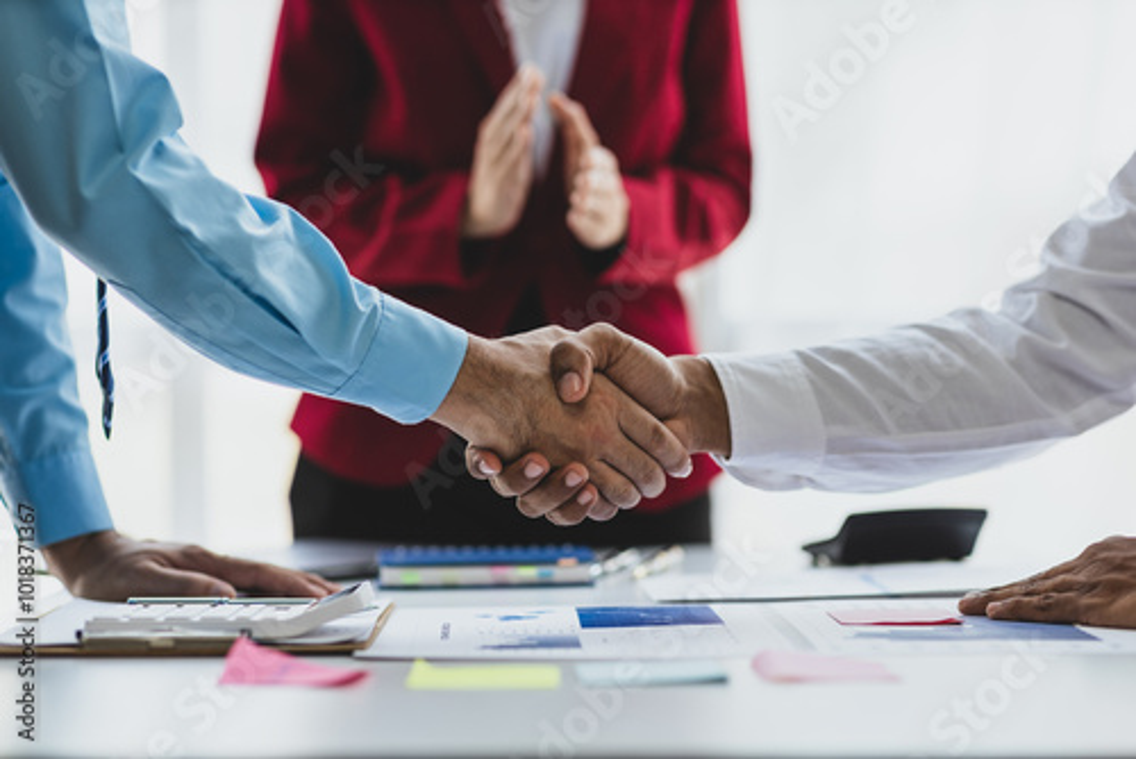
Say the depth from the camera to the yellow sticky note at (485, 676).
Around 115 cm.

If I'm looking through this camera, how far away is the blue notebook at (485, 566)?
Around 154 cm.

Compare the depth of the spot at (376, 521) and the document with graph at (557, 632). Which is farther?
The spot at (376, 521).

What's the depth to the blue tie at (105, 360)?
Around 145 cm.

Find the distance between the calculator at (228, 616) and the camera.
Around 126 cm.

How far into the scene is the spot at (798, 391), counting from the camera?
Around 158 cm.

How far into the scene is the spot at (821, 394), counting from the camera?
Around 158 cm.

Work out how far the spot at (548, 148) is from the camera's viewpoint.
Around 190 cm.

